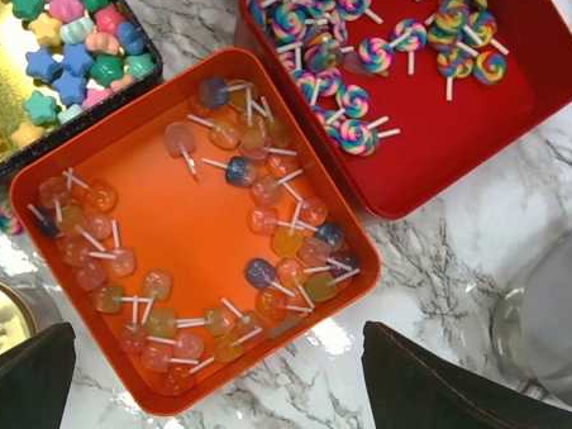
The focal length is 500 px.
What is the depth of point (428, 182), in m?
0.382
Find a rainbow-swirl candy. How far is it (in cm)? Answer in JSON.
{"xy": [491, 65], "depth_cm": 38.0}
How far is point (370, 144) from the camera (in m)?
0.369
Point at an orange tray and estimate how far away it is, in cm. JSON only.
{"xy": [185, 228], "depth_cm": 36.9}
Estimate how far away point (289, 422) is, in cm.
38.0
